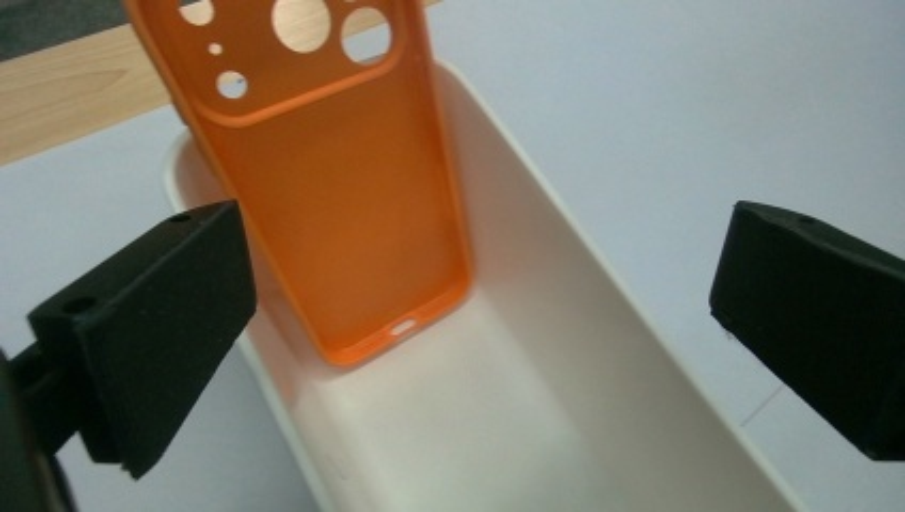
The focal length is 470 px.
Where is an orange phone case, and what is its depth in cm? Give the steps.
Location: (319, 137)
Edge pixels: (227, 189), (433, 80)
Span in pixels = √((433 - 227)² + (189 - 80)²) = 233 px
Real span ≈ 7.4 cm
Distance = focal length · real span / span in pixels = 470 · 7.4 / 233 = 14.9 cm
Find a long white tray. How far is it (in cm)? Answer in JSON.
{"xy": [532, 410], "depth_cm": 20.0}
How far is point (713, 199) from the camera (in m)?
0.262
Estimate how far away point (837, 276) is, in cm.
6.5
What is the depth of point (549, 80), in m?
0.286
